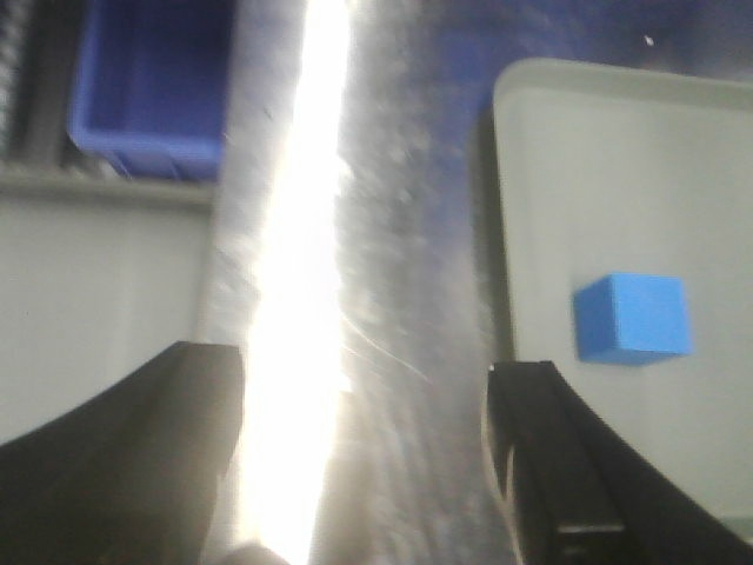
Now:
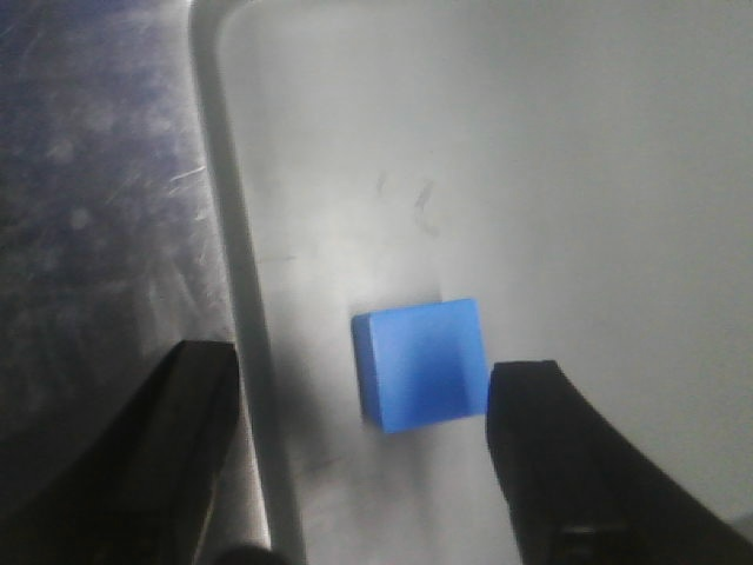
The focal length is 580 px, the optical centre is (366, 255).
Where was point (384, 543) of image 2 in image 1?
hidden
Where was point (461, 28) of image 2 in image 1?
[660, 139]
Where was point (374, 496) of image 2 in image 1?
hidden
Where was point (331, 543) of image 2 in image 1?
hidden
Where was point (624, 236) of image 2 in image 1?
out of view
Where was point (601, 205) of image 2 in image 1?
out of view
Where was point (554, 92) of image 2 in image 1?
[723, 190]
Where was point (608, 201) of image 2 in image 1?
out of view
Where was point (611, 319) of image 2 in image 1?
out of view
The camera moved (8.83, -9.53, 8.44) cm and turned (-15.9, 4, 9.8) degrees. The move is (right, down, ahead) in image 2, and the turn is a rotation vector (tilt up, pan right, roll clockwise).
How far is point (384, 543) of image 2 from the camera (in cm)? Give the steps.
In image 1: hidden, so can't triangulate
Depth by eye: about 20.5 cm
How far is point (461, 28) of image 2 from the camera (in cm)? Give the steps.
In image 1: (660, 139)
Lens distortion: small
Corrected for the turn = (660, 139) rotated by (15.9, -4, -9.8) degrees = (600, -87)
Disparity in x = 600 - 461 = 139 px
Pixels from centre = 600 - 366 = 234 px
Depth = (focal length * move right - pixels from centre * move ahead) / disparity = (580 * 8.83 - 234 * 8.44) / 139 = (5121.4 - 1974.96) / 139 = 3146.44 / 139 = 22.6 cm
